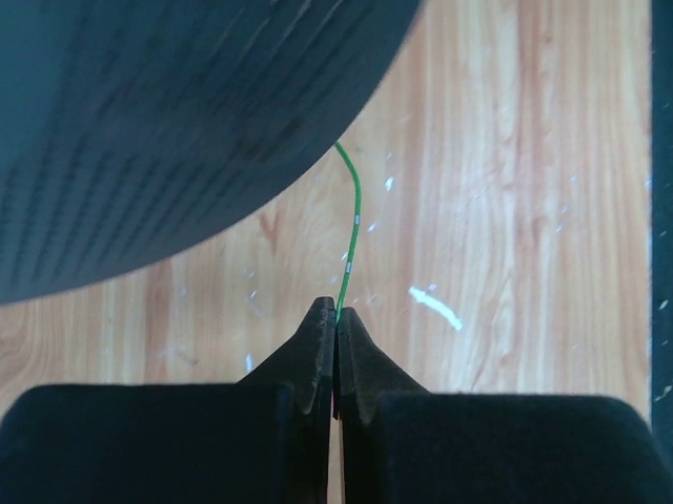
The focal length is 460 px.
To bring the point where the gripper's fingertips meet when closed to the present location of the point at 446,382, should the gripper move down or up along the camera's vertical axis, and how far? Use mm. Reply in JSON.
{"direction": "down", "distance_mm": 50}

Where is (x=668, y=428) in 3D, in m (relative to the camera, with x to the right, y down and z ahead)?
(0.178, 0.095, 0.239)

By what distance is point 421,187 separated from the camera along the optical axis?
249mm

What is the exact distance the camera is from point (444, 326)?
0.24 m

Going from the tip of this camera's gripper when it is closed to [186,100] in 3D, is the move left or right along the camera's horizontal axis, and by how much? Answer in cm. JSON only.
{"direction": "left", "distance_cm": 2.6}

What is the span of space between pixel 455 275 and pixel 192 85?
194 millimetres

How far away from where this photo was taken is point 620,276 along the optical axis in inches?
9.29

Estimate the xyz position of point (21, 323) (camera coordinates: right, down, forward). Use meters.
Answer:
(-0.185, 0.042, 0.264)

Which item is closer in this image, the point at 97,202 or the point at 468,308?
the point at 97,202

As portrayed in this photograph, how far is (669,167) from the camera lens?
24.8 cm

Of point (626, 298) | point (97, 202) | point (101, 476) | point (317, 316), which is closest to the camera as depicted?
point (101, 476)

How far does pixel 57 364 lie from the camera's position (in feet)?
0.85

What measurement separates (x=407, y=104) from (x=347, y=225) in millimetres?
75

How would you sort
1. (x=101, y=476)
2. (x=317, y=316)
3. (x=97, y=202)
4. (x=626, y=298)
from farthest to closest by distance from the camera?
(x=626, y=298) > (x=317, y=316) > (x=97, y=202) > (x=101, y=476)

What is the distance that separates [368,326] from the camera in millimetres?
246

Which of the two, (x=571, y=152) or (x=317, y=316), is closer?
(x=317, y=316)

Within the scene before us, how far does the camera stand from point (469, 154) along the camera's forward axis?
0.25 m

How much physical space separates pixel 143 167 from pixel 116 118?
0.01 m

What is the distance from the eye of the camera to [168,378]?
254mm

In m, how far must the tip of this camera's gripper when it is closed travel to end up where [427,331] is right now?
0.11

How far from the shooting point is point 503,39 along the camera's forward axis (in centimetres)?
25.0

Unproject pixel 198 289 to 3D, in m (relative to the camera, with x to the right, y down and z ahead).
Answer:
(-0.078, 0.021, 0.256)

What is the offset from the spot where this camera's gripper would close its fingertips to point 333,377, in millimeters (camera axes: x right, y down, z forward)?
(-1, 5, -60)

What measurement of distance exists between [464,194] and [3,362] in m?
0.28

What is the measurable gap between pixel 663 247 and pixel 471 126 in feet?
0.41

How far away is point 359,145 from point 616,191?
140mm
